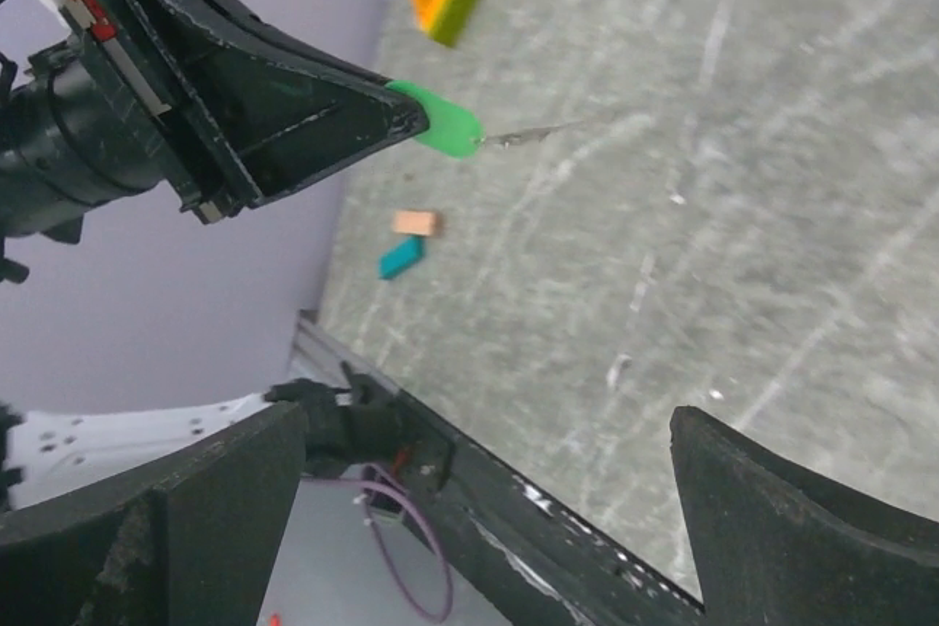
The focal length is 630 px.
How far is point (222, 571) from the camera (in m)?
0.106
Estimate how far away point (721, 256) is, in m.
0.428
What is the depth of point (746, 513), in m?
0.100
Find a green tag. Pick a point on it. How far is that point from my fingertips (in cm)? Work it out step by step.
Where the fingertips would meet: pixel (484, 413), depth ≈ 14.9 cm
Green tag: pixel (453, 136), depth ≈ 27.5 cm
Forward = object depth − fingertip depth = 27.5 − 14.9 = 12.6 cm
Right of the fingertips ≈ -1.9 cm
Down from the fingertips ≈ -10.5 cm
Total distance = √(forward² + right² + down²) = √(12.6² + (-1.9)² + (-10.5)²) = 16.5 cm
